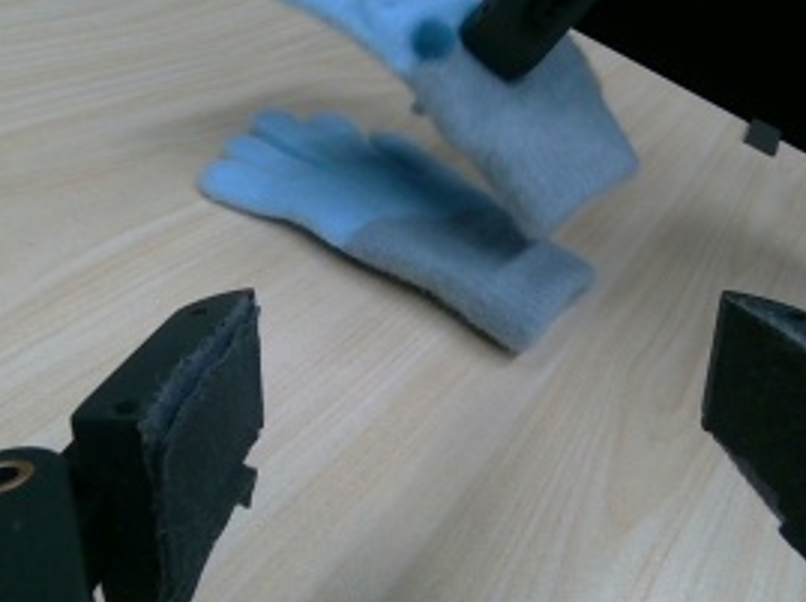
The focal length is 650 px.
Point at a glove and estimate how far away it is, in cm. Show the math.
Pixel: (355, 187)
Edge pixels: (242, 135), (568, 301)
Size in the image = sqrt((568 - 242)^2 + (301 - 135)^2) = 366 px
Physical size: about 13.1 cm
Distance from the camera = focal length * physical size / size in the image = 650 * 13.1 / 366 = 23.3 cm
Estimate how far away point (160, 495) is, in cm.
6.5
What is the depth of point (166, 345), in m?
0.077
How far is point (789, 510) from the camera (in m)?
0.082
